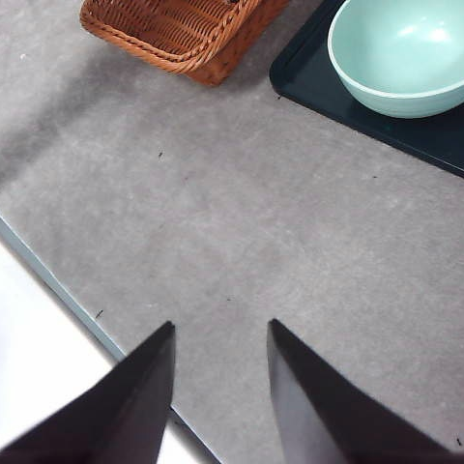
Say right or left: where are the gripper jaws relative to the teal bowl near (412,58) in the photo?
Answer:
left
Hey, if I nudge the gripper 8.5 inches forward, are the fingertips going to end up short of the teal bowl near (412,58)? Write 1 for yes and 0 for no.
Answer:
1
